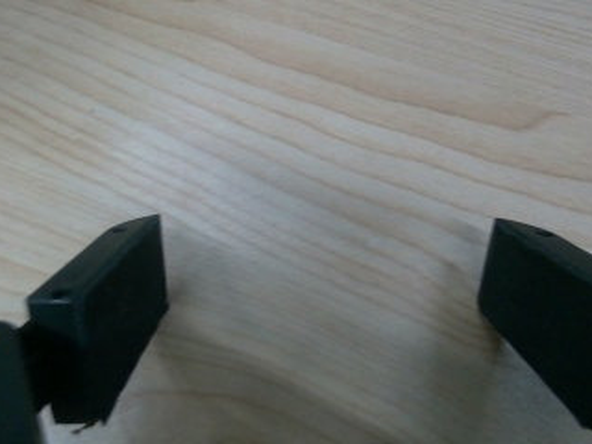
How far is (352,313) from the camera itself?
101 millimetres

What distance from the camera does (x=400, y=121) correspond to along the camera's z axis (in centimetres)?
12.8

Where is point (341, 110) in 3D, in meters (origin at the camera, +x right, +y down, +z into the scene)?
(0.014, -0.036, 0.130)

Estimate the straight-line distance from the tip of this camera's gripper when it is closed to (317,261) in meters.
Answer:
0.007

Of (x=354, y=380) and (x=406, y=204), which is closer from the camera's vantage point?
(x=354, y=380)

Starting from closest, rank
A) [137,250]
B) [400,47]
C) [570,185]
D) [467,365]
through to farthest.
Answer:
[137,250] < [467,365] < [570,185] < [400,47]

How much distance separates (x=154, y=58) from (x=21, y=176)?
59 mm

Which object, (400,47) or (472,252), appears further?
(400,47)

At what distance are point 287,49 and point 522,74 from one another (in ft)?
0.264

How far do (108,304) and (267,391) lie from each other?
1.77 inches

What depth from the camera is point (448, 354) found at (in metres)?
0.097

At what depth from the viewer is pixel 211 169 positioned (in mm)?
119

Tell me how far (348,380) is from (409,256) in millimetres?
36

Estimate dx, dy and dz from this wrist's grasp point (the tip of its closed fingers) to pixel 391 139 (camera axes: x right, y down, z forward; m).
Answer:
(0.024, -0.032, 0.012)

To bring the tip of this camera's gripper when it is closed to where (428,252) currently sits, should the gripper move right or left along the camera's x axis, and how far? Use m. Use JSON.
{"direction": "right", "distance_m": 0.030}

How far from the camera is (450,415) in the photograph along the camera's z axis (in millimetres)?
91

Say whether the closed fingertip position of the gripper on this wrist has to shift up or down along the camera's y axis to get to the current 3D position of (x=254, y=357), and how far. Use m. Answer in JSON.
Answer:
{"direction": "down", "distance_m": 0.026}

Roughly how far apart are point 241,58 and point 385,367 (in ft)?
0.358

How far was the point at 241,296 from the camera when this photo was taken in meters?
0.102

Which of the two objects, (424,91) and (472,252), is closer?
(472,252)

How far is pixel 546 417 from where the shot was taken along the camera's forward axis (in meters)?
0.091

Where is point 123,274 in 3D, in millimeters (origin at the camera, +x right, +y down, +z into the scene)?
(-30, 9, 69)

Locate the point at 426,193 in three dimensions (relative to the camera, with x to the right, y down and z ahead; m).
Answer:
(0.037, -0.008, 0.117)

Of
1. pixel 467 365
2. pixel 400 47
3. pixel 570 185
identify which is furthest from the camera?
pixel 400 47

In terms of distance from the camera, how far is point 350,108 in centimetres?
13.0

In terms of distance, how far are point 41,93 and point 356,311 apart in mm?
123

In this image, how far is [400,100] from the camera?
0.433ft
